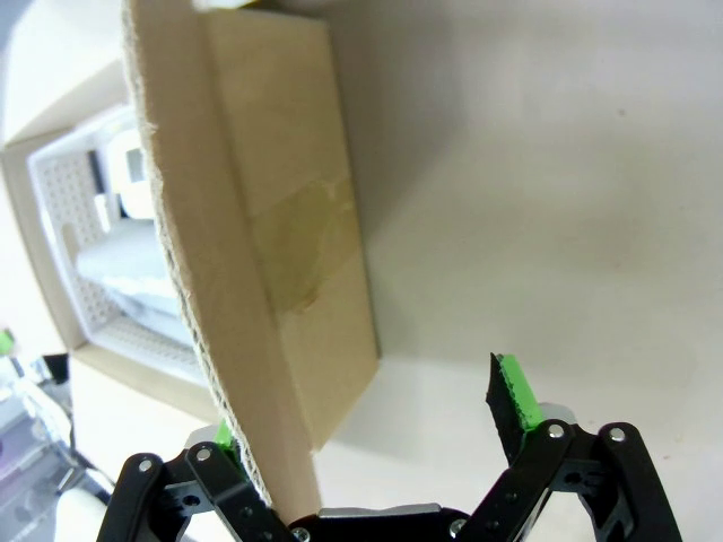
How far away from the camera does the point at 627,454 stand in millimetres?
80

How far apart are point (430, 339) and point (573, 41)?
199 mm

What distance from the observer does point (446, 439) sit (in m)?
0.29

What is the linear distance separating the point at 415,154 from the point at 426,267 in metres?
0.07

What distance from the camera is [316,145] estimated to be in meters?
0.21

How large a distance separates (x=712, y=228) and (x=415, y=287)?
183 mm

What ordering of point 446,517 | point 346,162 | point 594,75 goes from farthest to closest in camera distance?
1. point 346,162
2. point 594,75
3. point 446,517

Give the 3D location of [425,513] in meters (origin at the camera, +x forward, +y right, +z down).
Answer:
(0.075, 0.012, 0.049)

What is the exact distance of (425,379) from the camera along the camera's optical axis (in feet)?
0.92

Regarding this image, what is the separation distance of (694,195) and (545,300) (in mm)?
105

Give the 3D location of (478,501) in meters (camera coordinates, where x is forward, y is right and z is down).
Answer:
(0.308, 0.096, 0.192)

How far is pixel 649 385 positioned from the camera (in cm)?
20.7

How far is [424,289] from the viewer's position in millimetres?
255

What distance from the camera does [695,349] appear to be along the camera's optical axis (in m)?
0.19

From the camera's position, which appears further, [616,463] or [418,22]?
[418,22]

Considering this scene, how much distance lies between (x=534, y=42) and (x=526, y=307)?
0.15 metres

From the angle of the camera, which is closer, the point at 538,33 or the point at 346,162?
the point at 538,33

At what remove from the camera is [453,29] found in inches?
7.34

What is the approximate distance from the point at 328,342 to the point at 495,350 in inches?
4.18

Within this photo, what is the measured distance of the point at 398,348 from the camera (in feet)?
0.92

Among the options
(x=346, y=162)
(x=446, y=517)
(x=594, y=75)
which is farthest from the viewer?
(x=346, y=162)

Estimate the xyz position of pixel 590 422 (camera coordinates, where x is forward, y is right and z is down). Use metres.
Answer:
(0.234, 0.148, 0.096)
